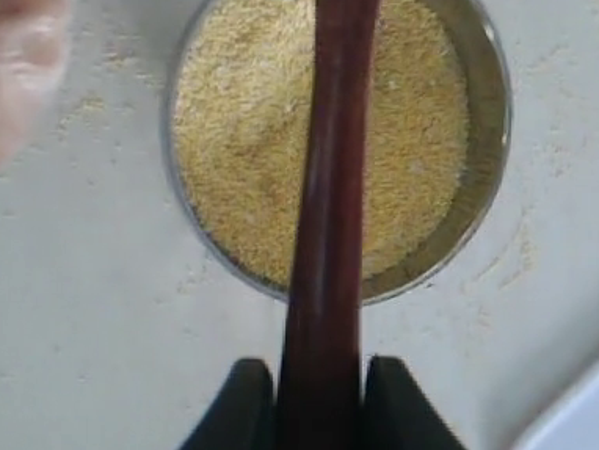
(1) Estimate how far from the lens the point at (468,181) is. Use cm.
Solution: Its depth is about 32.0 centimeters.
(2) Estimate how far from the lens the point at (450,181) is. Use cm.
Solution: Its depth is about 32.3 centimeters.
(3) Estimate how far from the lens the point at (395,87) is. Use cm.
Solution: Its depth is about 32.0 centimeters.
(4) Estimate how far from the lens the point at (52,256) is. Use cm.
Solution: Its depth is about 32.1 centimeters.
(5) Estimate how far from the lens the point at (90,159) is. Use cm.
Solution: Its depth is about 32.0 centimeters.
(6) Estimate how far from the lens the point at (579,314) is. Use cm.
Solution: Its depth is about 41.8 centimeters.
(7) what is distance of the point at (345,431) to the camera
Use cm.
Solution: It's roughly 10.6 centimeters from the lens.
